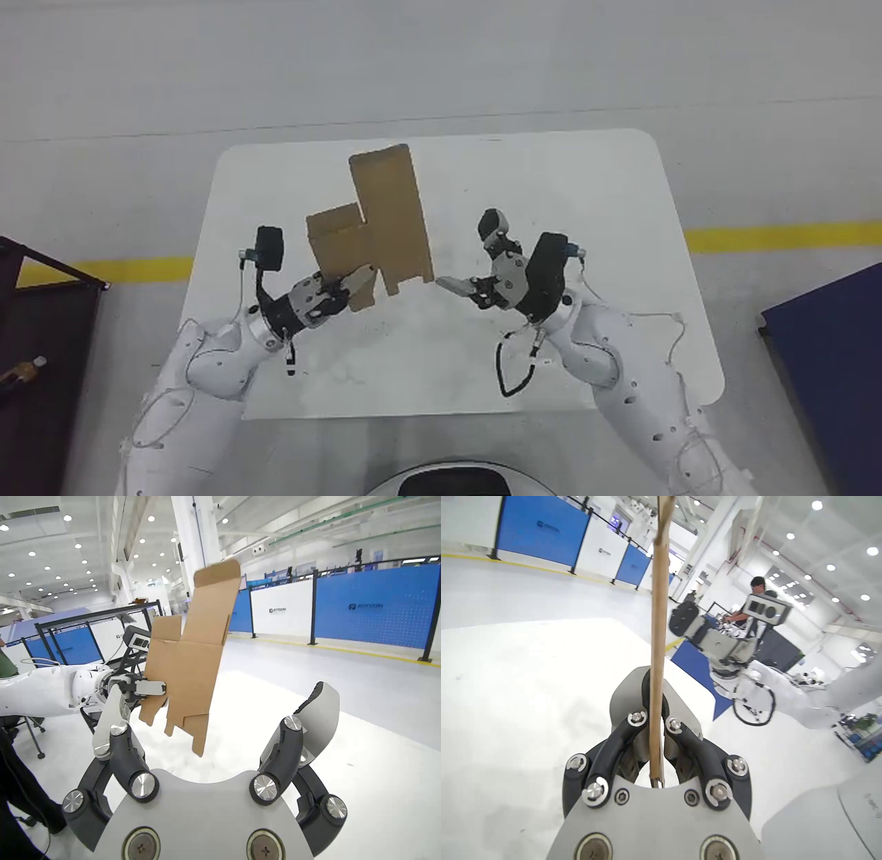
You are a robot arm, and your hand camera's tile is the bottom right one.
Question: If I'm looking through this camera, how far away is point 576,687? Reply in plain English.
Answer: The distance from the camera to point 576,687 is 35.7 centimeters.

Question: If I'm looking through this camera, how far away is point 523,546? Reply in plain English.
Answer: The distance from the camera to point 523,546 is 226.1 centimeters.

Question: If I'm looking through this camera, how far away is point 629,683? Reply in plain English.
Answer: The distance from the camera to point 629,683 is 11.5 centimeters.

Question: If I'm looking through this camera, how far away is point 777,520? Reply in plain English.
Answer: The distance from the camera to point 777,520 is 410.1 centimeters.

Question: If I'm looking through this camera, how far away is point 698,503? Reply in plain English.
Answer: The distance from the camera to point 698,503 is 491.1 centimeters.

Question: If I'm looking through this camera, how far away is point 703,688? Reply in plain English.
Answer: The distance from the camera to point 703,688 is 71.2 centimeters.

